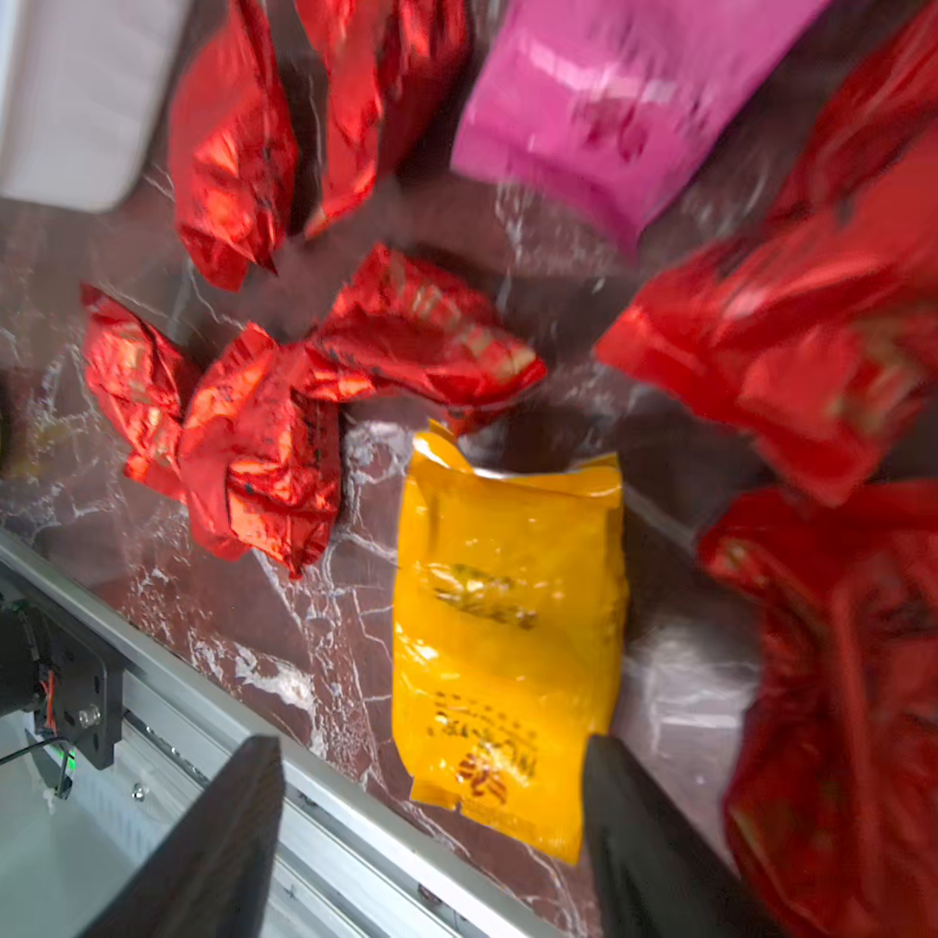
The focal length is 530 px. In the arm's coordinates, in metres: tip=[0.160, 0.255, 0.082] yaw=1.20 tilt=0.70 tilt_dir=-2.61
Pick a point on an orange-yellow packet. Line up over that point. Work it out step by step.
Orange-yellow packet: pixel (506, 634)
Going straight down, the gripper lands at: (504, 693)
Offset right in the image ≈ -0.001 m
Offset up in the image ≈ 0.013 m
Image right, in the arm's axes = (cos(yaw), sin(yaw)) = (cos(1.20), sin(1.20)) = (0.362, 0.932)
Image up, in the arm's axes = (-sin(yaw), cos(yaw)) = (-0.932, 0.362)
Move = offset right × image right + offset up × image up = -0.001 × (0.362, 0.932) + 0.013 × (-0.932, 0.362) = (-0.012, 0.004) m
Target = tip + move = (0.160, 0.255) + (-0.012, 0.004) = (0.148, 0.259) m
Length of the move = √((-0.012)² + 0.004²) = 0.013 m
Lined up already (within 0.02 m)? 0.013 < 0.02, so yes
